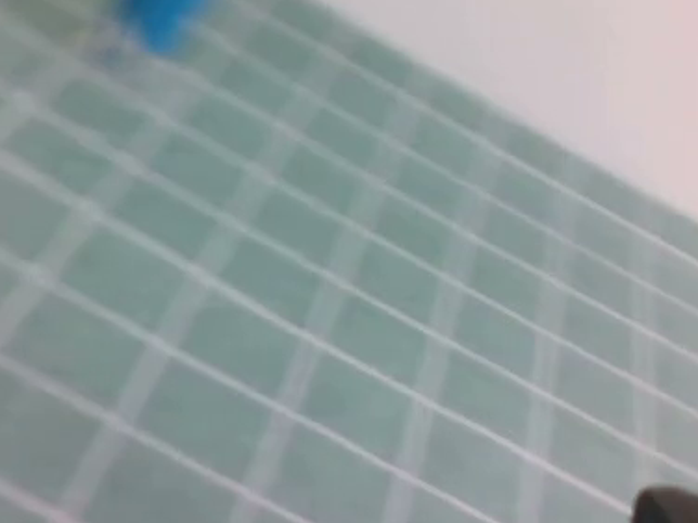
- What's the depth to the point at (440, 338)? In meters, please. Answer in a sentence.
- Along the camera's viewing axis, the point at (440, 338) is 0.469 metres out.
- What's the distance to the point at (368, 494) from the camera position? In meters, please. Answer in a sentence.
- The camera's distance to the point at (368, 494) comes out to 0.384 metres.
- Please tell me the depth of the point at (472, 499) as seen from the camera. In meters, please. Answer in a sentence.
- The camera is separated from the point at (472, 499) by 0.409 metres.
